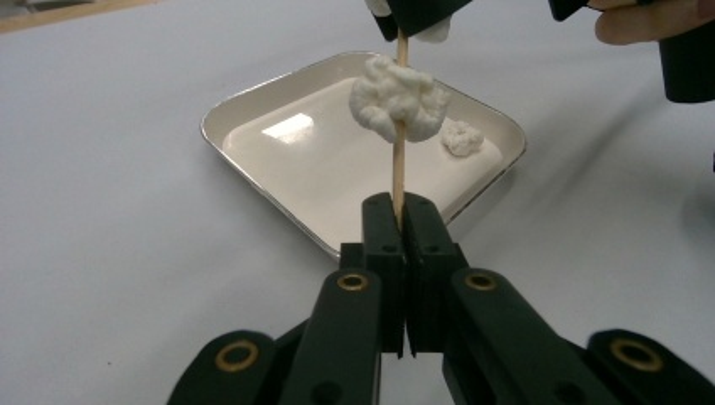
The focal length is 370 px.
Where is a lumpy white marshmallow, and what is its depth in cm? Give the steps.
Position in the image: (395, 95)
Endpoints: (381, 136), (414, 71)
Apparent size = sqrt((414 - 381)^2 + (136 - 71)^2) = 73 px
Actual size ≈ 2.0 cm
Depth = focal length * actual size / apparent size = 370 * 2.0 / 73 = 10.1 cm
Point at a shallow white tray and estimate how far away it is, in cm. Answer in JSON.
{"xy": [314, 164], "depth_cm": 20.9}
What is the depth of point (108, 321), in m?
0.142
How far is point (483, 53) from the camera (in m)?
0.329
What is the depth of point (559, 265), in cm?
17.5
